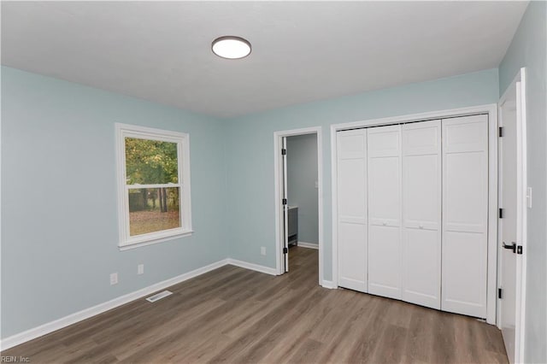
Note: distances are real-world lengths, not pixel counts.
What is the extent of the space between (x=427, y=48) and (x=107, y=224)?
3.63 meters

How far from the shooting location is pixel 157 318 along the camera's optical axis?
2916 mm

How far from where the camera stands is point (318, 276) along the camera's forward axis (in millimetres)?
4004

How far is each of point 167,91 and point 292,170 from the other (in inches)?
129

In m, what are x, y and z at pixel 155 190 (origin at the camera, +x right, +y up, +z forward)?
(-1.62, -0.11, 3.74)

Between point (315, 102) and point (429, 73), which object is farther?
point (315, 102)

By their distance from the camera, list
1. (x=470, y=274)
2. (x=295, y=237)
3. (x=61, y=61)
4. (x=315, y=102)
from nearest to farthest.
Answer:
1. (x=61, y=61)
2. (x=470, y=274)
3. (x=315, y=102)
4. (x=295, y=237)

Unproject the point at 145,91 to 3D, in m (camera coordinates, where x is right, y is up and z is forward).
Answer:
(-1.47, 1.05, 3.14)

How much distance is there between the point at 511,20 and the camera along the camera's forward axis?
182cm

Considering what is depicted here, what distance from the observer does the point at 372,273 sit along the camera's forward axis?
334 centimetres

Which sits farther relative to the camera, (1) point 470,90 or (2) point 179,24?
(1) point 470,90

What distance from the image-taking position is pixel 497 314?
2.61 m

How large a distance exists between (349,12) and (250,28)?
0.65 metres

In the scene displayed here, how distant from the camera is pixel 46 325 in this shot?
2625 mm

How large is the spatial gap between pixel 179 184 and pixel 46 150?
166 centimetres

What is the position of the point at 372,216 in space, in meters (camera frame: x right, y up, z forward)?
(1.20, -0.42, 3.33)

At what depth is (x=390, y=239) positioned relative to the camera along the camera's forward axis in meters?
3.22

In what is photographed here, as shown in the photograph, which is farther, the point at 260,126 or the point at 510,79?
the point at 260,126

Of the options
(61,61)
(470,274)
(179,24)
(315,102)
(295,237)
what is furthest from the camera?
(295,237)

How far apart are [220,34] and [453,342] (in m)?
3.15

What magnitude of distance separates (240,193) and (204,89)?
1.92 m

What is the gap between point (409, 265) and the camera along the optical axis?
3102mm

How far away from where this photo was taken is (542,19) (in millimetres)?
1394
